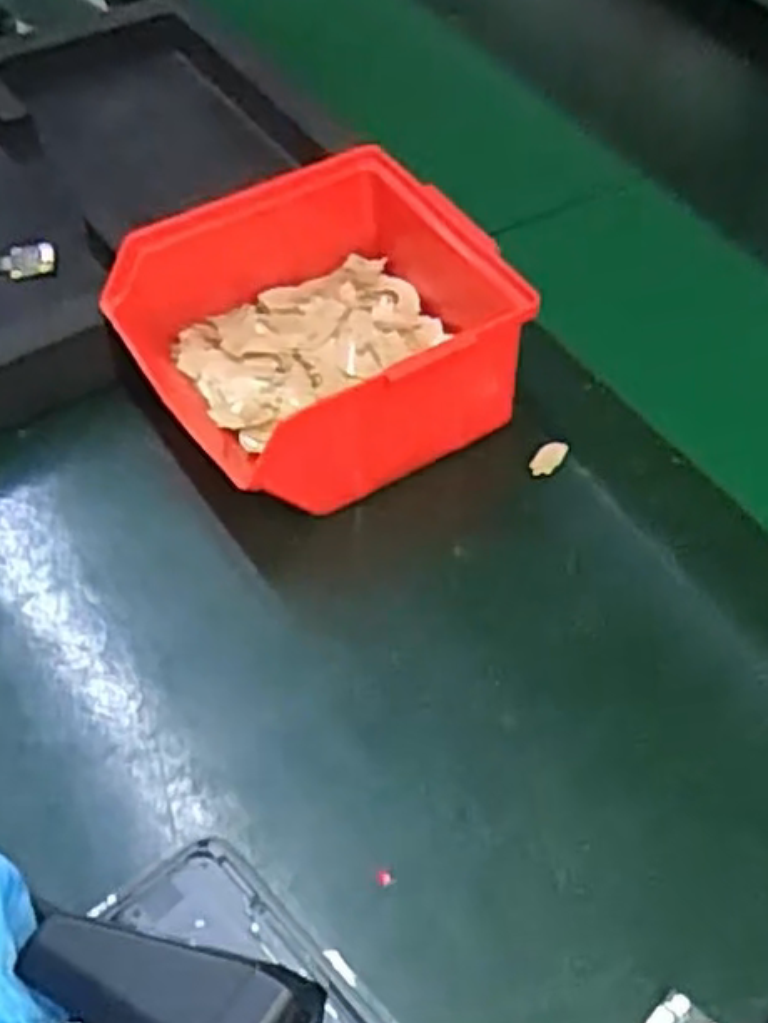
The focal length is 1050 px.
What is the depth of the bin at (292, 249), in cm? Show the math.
Opposite edges: (165, 409), (496, 243)
Real span ≈ 15.0 cm
Span in pixels = √((496 - 165)² + (409 - 243)²) = 370 px
Depth = focal length · real span / span in pixels = 1050 · 15.0 / 370 = 42.6 cm
